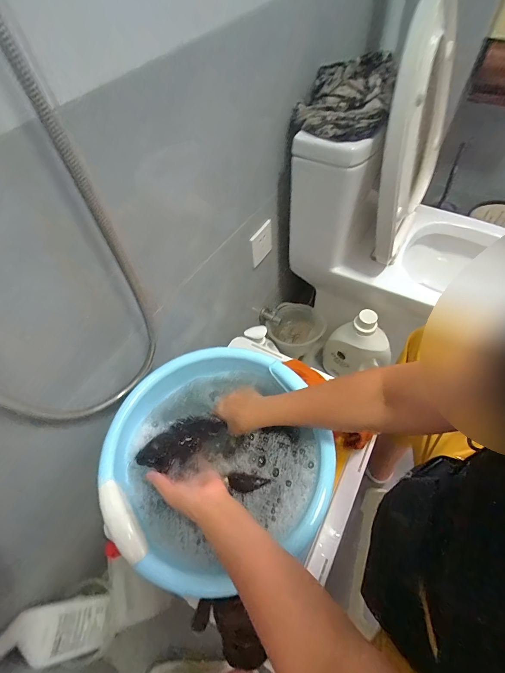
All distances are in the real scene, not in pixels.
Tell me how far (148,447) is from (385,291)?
644 mm

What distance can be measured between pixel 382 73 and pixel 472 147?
25.24 inches

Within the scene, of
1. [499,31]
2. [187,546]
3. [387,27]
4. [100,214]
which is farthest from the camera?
[387,27]

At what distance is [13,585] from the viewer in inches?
21.49

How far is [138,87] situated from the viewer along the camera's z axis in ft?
2.11

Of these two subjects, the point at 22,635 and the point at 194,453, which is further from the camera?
the point at 22,635

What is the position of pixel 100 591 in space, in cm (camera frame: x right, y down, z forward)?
(-33.8, 56.8, 69.3)

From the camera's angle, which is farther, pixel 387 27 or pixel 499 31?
pixel 387 27

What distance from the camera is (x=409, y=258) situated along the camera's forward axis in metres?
1.02

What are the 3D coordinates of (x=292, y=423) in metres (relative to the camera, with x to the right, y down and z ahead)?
(0.061, 0.132, 0.471)

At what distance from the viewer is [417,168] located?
33.70 inches

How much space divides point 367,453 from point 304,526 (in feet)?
0.74

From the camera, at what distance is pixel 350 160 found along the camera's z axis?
1.950 ft

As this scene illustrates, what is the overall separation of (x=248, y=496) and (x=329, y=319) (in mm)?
682

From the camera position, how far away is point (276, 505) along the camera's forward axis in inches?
17.79

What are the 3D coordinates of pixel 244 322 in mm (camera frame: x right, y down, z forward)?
(-27, -44, 1013)

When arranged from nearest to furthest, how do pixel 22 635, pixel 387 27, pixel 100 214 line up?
pixel 100 214
pixel 22 635
pixel 387 27

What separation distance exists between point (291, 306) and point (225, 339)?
245 mm

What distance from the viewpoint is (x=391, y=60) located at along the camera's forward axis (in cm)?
58.7

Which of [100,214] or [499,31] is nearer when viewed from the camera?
[100,214]

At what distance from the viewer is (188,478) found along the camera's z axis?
1.577ft

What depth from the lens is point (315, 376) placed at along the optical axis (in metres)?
0.66

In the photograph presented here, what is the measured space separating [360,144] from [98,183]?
60.7cm
